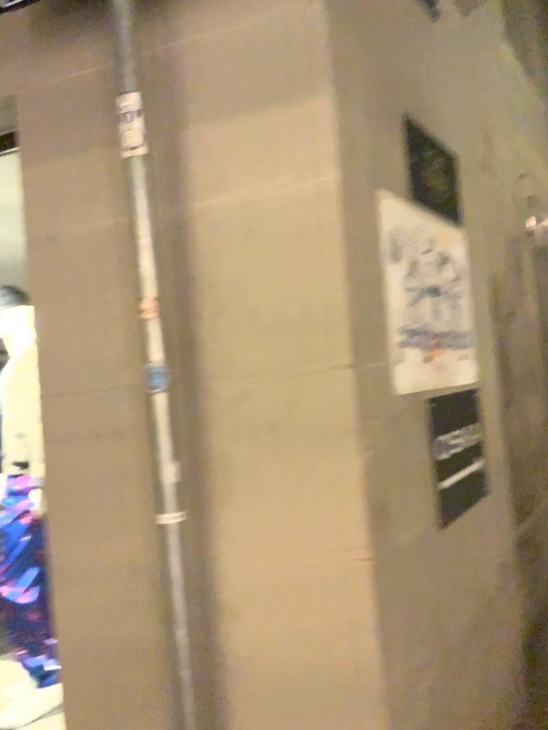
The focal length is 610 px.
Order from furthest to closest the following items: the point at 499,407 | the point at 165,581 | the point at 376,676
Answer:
the point at 499,407, the point at 165,581, the point at 376,676

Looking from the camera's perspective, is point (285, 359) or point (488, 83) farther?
point (488, 83)

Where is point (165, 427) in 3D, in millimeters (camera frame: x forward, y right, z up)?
(1665, -291, -192)

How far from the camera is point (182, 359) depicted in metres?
1.63

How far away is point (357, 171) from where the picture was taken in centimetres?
166

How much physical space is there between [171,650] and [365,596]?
592 mm

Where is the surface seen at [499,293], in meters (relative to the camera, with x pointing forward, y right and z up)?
(2.15, 0.79, 0.22)

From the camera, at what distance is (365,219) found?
1.72m

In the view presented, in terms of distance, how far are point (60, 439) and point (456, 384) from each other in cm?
112

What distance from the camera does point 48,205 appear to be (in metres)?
1.74

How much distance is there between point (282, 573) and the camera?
5.02 ft

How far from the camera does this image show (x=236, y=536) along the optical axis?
1560mm

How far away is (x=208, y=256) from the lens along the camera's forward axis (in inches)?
63.0

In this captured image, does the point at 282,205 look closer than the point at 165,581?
Yes

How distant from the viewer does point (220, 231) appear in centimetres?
159

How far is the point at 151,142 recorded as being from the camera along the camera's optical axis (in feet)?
5.24

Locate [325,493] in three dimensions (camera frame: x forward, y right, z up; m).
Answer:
(1.52, 0.13, -0.34)

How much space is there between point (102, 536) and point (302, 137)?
3.92 feet

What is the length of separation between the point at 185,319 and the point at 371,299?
529 millimetres

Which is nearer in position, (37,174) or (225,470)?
(225,470)

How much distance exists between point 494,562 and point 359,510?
589mm

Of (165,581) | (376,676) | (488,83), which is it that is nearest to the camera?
(376,676)

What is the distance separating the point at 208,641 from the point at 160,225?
3.59 ft
